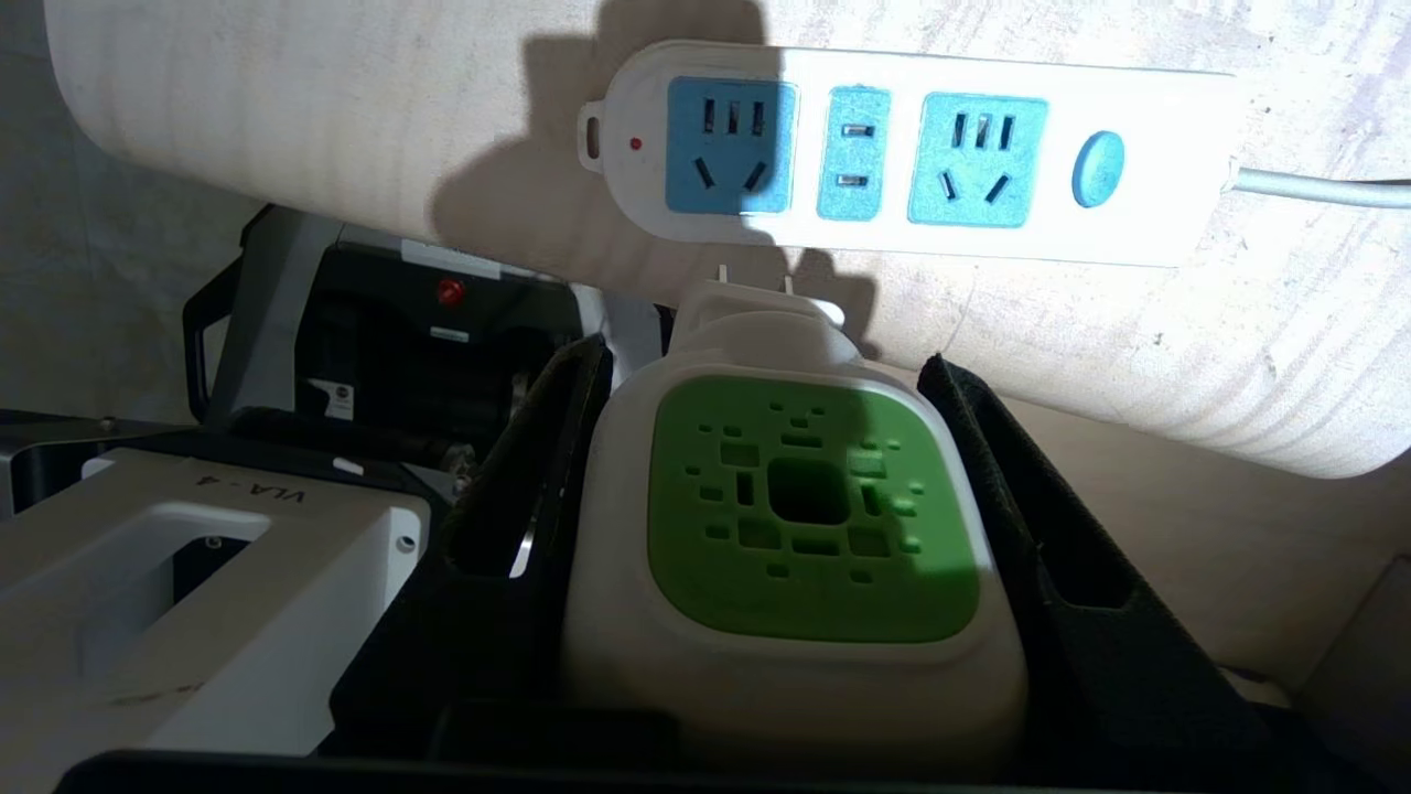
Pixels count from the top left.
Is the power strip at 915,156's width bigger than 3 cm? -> yes
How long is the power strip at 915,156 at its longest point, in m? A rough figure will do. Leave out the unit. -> 0.18
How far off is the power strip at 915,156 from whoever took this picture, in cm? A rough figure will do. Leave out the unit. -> 18
